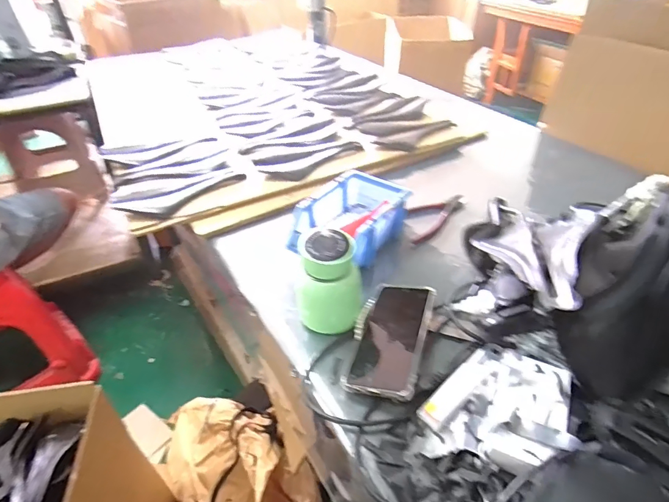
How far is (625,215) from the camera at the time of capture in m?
0.630

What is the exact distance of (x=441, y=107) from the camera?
1.053 meters

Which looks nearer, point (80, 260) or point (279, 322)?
point (279, 322)

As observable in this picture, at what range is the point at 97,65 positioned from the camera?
153.7cm

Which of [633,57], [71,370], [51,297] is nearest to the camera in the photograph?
[633,57]

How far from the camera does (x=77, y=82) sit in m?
1.600

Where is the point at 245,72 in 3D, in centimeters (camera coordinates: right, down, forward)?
(-28.1, -56.6, 135.0)

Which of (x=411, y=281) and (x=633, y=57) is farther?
(x=633, y=57)

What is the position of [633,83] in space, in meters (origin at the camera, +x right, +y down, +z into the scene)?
(0.677, -0.379, 0.933)

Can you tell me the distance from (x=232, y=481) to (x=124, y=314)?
969mm

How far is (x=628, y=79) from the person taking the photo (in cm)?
94.0

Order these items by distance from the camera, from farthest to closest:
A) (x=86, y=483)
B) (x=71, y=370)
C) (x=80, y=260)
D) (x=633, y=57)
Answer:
(x=80, y=260)
(x=71, y=370)
(x=633, y=57)
(x=86, y=483)

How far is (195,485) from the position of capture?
106.4 cm

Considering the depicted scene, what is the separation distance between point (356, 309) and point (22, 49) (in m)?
1.943

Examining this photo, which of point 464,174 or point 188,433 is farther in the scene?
point 188,433

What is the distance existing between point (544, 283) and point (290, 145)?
61.8 cm

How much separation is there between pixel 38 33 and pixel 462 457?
250.5 cm

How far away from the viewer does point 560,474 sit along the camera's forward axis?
14.28 inches

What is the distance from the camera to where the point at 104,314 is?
1.673m

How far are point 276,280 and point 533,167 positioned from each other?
750 mm

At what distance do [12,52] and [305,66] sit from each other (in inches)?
47.73

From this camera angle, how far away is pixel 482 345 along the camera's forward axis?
0.486 meters

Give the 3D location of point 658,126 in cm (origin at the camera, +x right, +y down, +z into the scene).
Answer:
(72.6, -27.8, 92.2)
